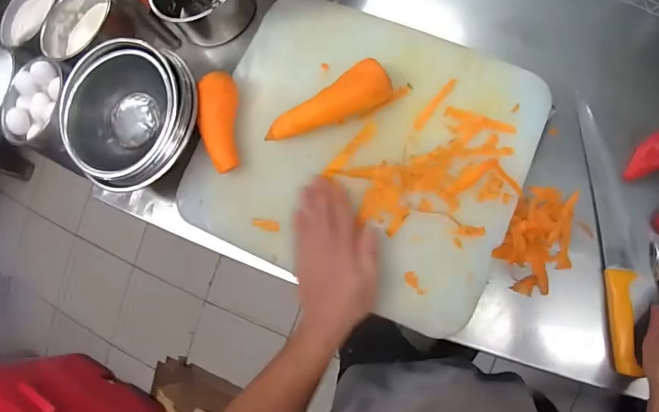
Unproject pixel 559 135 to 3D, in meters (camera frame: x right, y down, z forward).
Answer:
(0.291, -0.091, 0.538)

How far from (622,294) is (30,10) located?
1132mm

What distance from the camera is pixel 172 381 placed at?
4.725ft

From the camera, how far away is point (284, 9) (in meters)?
0.596

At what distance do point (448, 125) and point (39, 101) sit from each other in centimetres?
67.4

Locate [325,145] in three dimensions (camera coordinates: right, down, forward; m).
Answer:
(-0.005, -0.072, 0.555)

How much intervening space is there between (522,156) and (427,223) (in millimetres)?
141

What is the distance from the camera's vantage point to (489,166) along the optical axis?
0.515m

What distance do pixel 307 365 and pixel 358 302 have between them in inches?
3.39

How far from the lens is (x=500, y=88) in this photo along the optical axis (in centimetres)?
53.7

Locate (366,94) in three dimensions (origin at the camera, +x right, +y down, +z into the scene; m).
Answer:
(0.041, -0.126, 0.516)

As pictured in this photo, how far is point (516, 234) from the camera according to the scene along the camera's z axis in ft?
1.697

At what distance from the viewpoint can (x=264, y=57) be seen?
58.4 centimetres

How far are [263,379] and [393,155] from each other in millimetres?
287

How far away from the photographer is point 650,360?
411 mm

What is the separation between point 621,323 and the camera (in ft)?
1.524

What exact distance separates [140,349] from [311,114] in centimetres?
130.3

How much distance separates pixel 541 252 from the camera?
512mm
